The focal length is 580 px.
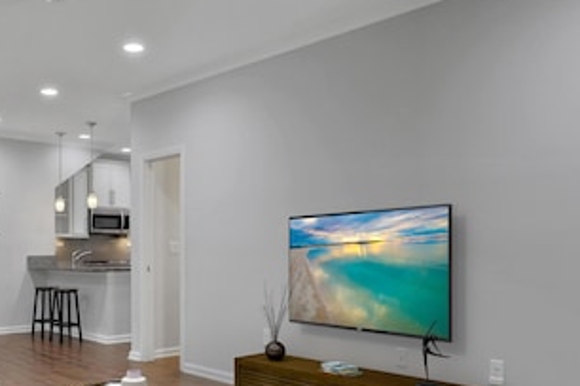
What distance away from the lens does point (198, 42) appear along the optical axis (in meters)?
4.63

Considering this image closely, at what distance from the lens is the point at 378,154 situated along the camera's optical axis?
4.17 meters

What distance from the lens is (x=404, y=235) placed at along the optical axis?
389 cm

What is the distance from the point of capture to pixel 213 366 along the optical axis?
504 centimetres

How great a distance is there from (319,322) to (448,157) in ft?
4.79

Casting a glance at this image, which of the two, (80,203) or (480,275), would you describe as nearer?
(480,275)

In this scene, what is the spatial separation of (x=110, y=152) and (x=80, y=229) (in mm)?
1335

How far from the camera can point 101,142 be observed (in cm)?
869

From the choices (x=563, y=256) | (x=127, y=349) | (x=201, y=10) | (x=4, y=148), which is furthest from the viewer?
(x=4, y=148)

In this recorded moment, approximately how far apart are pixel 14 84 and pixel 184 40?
211cm

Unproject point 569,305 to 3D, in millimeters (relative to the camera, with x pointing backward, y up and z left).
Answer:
(-3310, -616, -1458)

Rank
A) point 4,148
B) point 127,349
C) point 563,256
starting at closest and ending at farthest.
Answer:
1. point 563,256
2. point 127,349
3. point 4,148

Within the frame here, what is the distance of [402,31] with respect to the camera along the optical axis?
163 inches

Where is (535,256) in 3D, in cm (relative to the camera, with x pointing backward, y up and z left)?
(-345, -37, -133)

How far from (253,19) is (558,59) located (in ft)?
6.31

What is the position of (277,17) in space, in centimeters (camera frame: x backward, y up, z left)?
(-425, 121, 12)

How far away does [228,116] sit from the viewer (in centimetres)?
516

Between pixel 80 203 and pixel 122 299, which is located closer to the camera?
pixel 122 299

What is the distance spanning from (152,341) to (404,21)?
380 centimetres

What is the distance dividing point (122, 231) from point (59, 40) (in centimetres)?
482

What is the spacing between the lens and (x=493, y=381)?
351cm

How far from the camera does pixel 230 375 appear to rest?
489cm

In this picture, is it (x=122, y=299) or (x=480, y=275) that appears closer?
(x=480, y=275)
